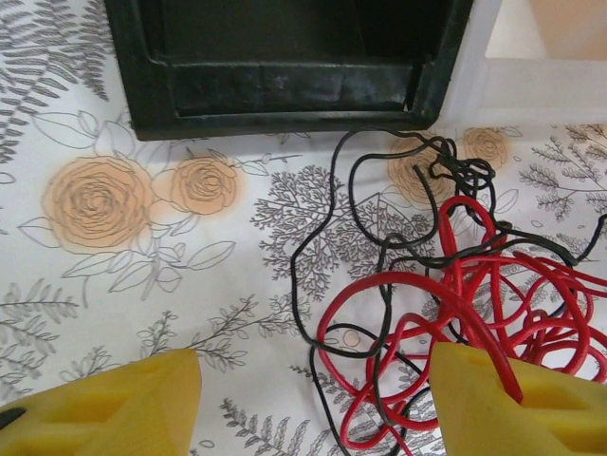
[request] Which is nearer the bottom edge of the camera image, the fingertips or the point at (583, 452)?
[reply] The point at (583, 452)
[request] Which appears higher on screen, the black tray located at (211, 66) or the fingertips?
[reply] The black tray located at (211, 66)
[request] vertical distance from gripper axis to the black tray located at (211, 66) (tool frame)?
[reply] 67 mm up
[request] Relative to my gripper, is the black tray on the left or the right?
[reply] Left
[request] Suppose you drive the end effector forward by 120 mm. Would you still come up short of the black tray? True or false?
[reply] False
